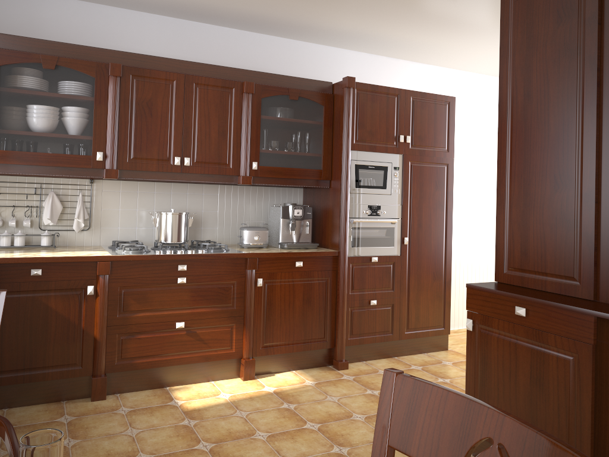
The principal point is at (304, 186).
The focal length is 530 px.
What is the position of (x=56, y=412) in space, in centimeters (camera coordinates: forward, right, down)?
(278, -131, 119)

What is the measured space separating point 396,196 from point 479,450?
193 cm

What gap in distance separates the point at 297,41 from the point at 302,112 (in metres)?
0.81

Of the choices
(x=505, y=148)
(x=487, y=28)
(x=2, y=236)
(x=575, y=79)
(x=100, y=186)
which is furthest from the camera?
(x=487, y=28)

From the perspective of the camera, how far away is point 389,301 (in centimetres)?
391

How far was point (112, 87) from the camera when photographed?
313 centimetres

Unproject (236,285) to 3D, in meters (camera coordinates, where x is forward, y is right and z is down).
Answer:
(3.37, -0.43, 0.64)

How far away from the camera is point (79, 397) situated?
2966 millimetres

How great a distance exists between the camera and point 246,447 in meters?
2.45

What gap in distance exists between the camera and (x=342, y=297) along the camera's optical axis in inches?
143

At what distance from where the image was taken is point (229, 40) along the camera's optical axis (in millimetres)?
3975

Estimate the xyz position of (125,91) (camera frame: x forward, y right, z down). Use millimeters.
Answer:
(3185, -1086, -576)

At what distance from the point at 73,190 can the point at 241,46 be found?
1610mm

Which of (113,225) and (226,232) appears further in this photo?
(226,232)

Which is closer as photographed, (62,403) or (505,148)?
(505,148)

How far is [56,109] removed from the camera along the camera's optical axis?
3016mm

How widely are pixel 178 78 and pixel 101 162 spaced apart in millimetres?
711

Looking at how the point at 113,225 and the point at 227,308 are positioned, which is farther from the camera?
the point at 113,225

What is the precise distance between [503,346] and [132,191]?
2.56 meters

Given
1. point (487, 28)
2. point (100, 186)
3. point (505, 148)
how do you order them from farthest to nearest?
1. point (487, 28)
2. point (100, 186)
3. point (505, 148)

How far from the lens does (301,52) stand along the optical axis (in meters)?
4.25

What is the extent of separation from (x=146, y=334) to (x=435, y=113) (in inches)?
104

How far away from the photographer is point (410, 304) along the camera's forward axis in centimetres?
399
